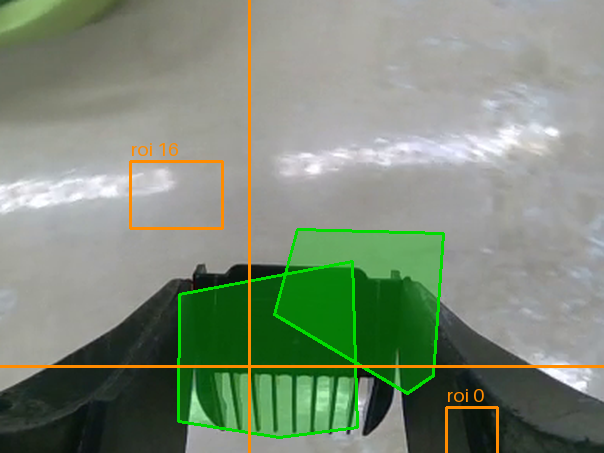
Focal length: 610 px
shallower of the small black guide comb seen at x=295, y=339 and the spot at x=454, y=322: the spot at x=454, y=322
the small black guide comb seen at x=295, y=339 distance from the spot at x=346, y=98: 15 cm
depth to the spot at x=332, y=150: 27 cm
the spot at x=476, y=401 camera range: 8 cm
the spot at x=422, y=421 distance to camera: 10 cm
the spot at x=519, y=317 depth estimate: 27 cm
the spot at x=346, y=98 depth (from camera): 27 cm
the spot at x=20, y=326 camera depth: 29 cm
